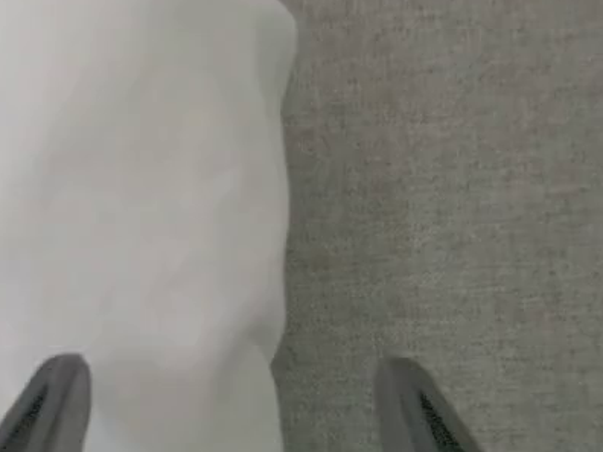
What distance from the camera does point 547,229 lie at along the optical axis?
6.15 inches

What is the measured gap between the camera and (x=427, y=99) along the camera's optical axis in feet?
0.556

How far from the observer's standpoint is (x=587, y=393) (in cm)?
14.5

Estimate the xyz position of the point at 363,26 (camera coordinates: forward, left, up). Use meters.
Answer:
(0.178, -0.014, 0.046)

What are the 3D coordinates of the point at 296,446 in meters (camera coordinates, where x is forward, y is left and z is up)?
(0.147, 0.001, -0.044)

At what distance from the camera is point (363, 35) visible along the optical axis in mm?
177

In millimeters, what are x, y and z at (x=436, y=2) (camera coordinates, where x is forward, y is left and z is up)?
(179, -30, 51)

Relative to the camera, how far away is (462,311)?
15.2cm

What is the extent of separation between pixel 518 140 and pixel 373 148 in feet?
0.099

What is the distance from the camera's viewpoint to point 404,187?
16.2cm

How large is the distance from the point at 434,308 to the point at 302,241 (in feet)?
0.101

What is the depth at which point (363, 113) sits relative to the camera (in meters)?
0.170

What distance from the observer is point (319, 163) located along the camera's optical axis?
0.547ft

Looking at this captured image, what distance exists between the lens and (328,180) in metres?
0.165
